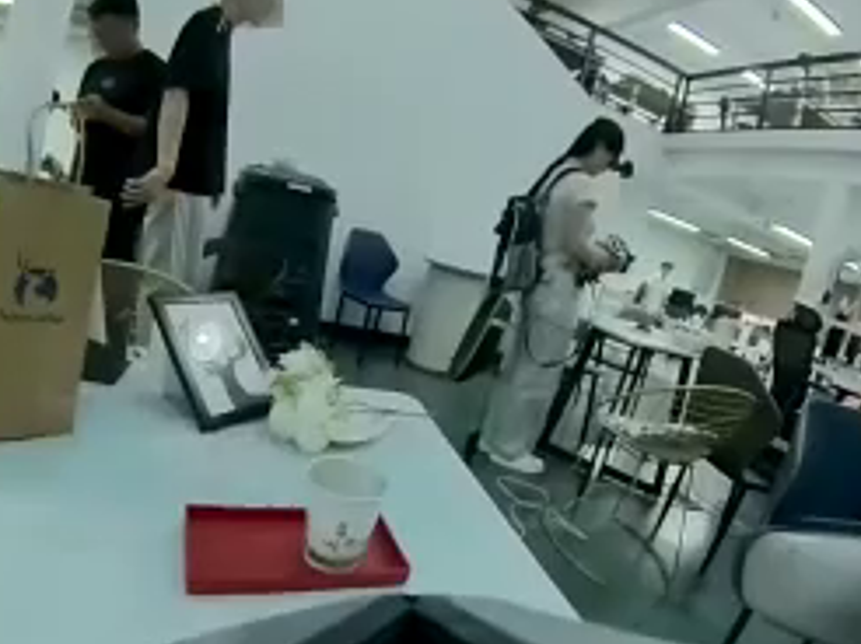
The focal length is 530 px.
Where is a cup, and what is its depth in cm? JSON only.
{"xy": [344, 505], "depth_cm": 41.4}
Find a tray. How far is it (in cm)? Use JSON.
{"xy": [236, 551], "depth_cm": 43.7}
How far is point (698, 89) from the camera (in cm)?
477.1
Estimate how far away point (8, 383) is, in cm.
47.0
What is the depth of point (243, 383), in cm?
71.4
